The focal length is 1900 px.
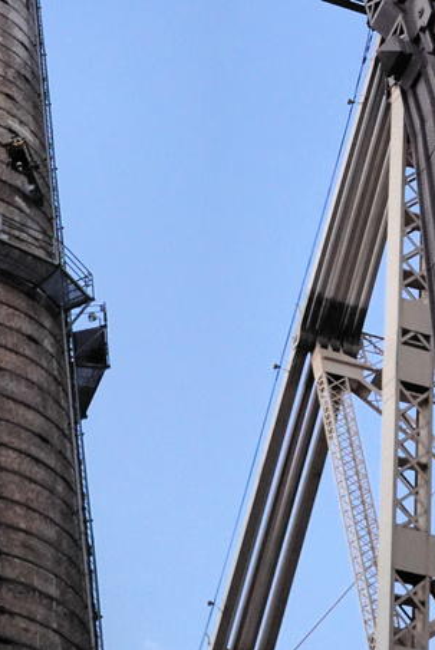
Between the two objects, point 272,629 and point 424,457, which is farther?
point 272,629

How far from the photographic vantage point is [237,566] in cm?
3446

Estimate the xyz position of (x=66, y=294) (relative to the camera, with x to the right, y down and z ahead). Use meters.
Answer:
(-2.57, -0.51, 32.64)

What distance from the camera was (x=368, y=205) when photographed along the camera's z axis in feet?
107

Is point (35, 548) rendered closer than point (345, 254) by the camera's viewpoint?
Yes

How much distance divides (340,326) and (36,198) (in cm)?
584

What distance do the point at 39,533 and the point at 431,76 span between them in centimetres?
882

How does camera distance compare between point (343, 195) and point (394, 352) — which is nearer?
point (394, 352)

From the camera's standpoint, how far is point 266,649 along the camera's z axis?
34.4 metres

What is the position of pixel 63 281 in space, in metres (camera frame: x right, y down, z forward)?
(-2.60, -0.73, 32.43)

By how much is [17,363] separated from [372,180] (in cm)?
682

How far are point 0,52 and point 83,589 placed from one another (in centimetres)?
1161

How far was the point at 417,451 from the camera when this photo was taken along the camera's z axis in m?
27.2

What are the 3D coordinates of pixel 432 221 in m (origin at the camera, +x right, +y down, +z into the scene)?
(2.95, -1.42, 26.08)

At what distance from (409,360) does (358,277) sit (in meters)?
5.57

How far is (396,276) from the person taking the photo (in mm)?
27975

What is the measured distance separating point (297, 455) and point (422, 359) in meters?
6.30

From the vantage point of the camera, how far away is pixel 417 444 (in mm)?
27297

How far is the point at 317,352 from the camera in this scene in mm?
33184

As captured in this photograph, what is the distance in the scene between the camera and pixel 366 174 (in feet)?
106

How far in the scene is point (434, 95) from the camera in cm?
2723
